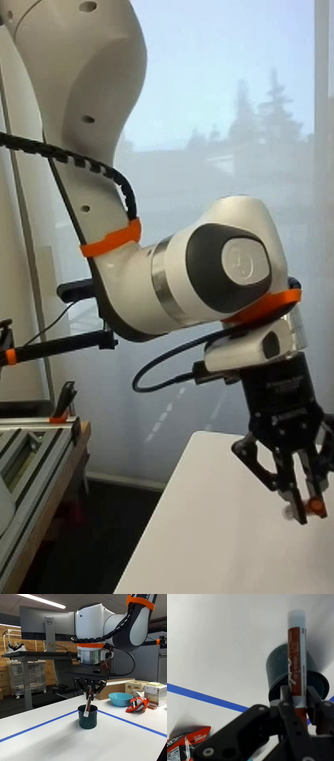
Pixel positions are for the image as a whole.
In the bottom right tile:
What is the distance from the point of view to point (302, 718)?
15.4cm

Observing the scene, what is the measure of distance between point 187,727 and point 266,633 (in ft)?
1.14

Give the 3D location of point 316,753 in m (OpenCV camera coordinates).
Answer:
(0.028, 0.033, 0.071)

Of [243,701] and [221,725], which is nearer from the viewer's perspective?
[243,701]

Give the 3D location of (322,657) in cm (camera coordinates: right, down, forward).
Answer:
(15.4, -4.3, 35.4)

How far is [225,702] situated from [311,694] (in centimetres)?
31.5

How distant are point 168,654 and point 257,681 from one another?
187 millimetres

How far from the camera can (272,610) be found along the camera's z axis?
0.950 feet

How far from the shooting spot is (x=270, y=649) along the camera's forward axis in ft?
1.11

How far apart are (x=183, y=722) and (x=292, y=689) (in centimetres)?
40.3

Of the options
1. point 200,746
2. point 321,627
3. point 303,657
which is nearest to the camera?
point 200,746

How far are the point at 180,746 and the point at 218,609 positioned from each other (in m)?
0.35

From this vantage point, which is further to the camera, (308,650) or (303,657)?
(308,650)

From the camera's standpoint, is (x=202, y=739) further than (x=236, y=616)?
Yes

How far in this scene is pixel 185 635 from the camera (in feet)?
1.04

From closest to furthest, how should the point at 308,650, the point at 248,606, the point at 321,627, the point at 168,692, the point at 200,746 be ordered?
the point at 200,746 < the point at 248,606 < the point at 321,627 < the point at 308,650 < the point at 168,692

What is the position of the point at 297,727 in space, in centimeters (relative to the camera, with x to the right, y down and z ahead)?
(2.6, 2.8, 9.2)

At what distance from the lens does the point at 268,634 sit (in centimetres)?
31.8

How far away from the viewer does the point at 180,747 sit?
17.69 inches

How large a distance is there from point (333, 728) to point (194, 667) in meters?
0.32

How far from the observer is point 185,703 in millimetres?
428

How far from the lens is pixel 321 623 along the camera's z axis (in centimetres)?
30.5

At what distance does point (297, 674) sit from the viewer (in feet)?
0.50
